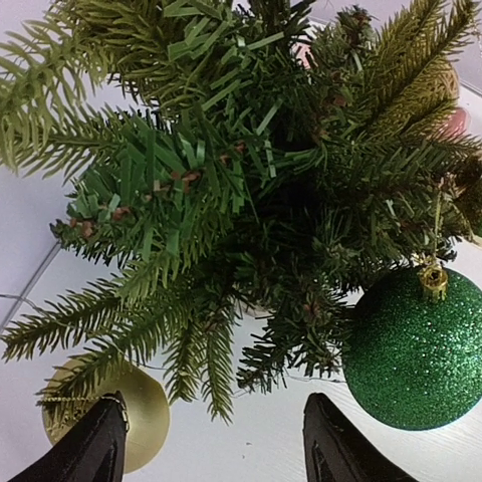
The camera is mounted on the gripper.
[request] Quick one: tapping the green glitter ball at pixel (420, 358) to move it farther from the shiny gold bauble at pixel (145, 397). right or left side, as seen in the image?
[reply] left
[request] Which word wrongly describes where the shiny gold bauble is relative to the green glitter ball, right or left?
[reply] right
